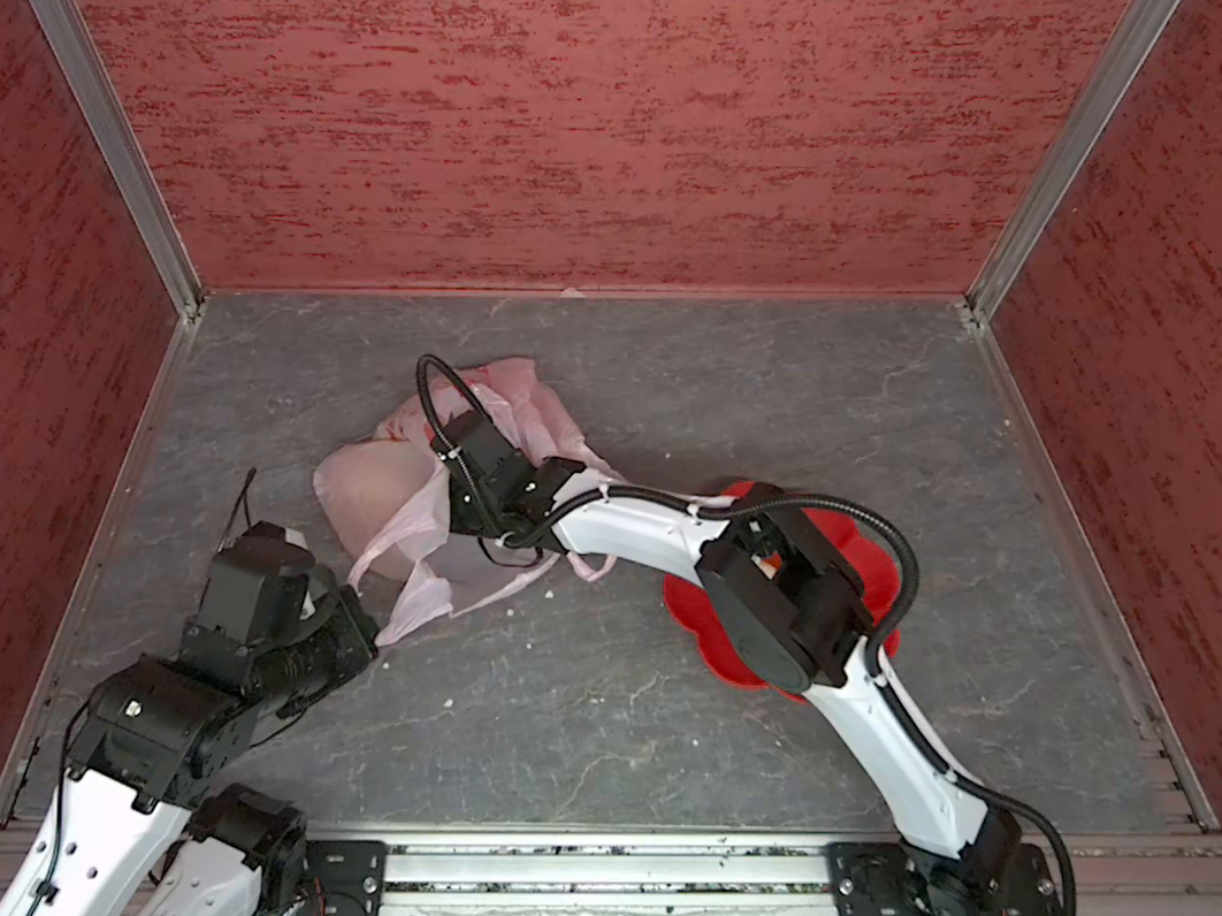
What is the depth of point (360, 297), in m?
1.239
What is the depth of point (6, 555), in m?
0.864
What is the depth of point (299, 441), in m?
1.072
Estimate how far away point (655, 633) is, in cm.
91.1
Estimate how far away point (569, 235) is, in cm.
118.1
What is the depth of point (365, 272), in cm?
124.3
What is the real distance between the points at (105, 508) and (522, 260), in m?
0.647
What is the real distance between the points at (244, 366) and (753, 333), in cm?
72.2
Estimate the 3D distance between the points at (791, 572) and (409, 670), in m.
0.451
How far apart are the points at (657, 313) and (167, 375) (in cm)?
72.0
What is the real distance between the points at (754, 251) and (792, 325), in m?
0.121
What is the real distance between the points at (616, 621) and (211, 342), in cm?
69.2
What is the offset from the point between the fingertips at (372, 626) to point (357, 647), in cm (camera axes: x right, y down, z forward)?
1.1, -1.6, -10.7
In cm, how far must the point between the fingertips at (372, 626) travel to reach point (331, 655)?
10.9
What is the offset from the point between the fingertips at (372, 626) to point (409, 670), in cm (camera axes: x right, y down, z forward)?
1.1, 8.7, 13.3
